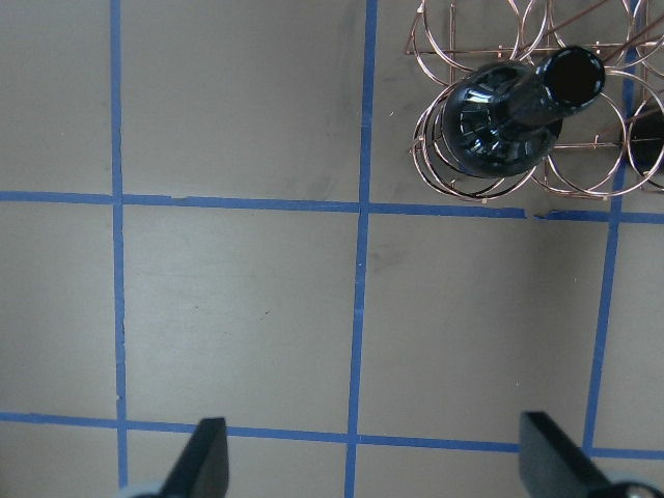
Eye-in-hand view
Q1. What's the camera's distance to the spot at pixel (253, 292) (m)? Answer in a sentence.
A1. Looking through the camera, the spot at pixel (253, 292) is about 0.481m away.

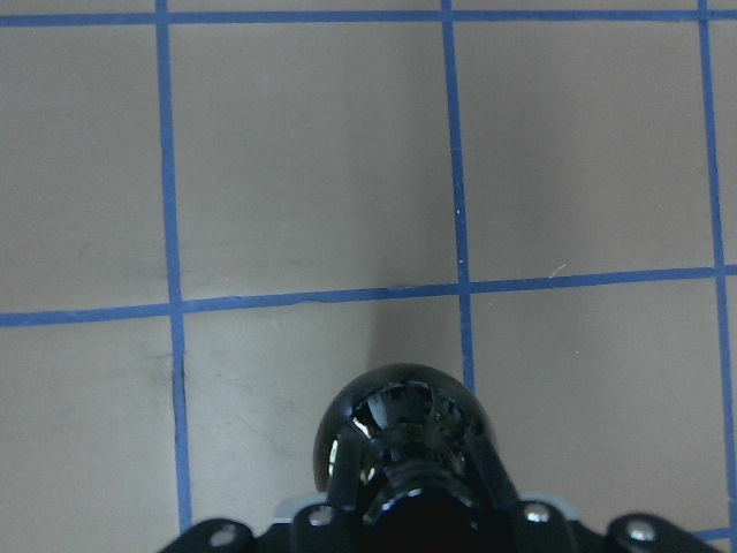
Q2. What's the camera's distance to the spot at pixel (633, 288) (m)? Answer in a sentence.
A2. Looking through the camera, the spot at pixel (633, 288) is about 0.478m away.

